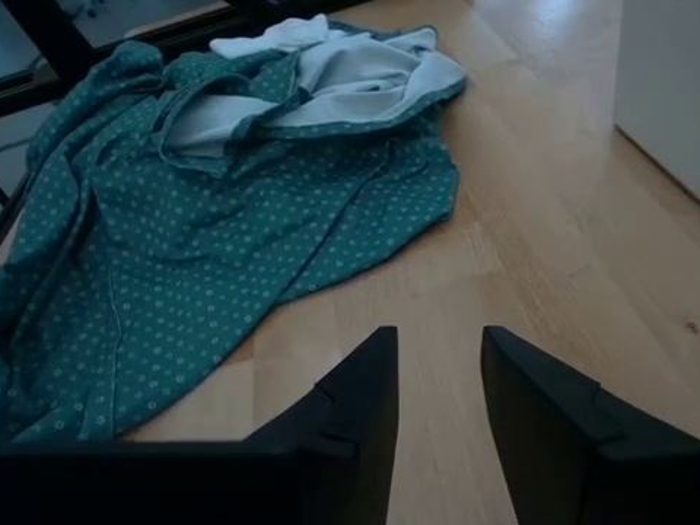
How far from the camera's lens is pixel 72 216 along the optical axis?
282 millimetres

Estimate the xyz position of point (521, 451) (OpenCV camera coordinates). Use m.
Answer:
(0.029, 0.032, 0.078)

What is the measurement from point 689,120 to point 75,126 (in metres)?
0.362

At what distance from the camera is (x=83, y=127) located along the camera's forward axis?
31.6cm

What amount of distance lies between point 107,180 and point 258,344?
13.4cm

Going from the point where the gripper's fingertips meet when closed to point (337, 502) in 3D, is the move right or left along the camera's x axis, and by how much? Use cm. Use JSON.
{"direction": "left", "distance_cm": 2.2}

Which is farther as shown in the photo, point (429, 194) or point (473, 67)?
point (473, 67)

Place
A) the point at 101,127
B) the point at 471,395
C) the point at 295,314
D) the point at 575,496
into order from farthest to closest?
the point at 101,127
the point at 295,314
the point at 471,395
the point at 575,496

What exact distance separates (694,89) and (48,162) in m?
0.351

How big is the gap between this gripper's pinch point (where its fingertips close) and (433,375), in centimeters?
9.6

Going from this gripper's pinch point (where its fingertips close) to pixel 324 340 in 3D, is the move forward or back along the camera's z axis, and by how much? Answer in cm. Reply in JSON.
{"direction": "forward", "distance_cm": 11.9}

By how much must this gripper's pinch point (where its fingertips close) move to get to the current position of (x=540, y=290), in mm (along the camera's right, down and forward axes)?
(67, -6, 103)

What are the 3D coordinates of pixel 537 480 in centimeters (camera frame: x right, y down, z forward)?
(2.9, 3.4, 7.1)

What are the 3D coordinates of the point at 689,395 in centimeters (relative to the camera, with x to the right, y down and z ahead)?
(12.5, 4.9, 16.2)

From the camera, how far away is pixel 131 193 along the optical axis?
277 mm

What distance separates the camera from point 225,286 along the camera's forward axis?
257 mm

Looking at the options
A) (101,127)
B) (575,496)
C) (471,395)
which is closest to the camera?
(575,496)

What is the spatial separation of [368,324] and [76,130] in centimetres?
23.3

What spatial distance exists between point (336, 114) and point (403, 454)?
0.183m

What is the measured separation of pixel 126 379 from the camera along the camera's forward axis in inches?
9.02

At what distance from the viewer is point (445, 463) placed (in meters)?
0.172

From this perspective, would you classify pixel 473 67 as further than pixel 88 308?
Yes

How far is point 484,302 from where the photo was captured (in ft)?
0.705

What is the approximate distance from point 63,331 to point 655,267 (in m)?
0.298

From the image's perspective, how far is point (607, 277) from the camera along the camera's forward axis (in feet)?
0.674

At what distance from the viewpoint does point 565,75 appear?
0.328 meters

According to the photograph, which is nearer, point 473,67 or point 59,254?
point 59,254
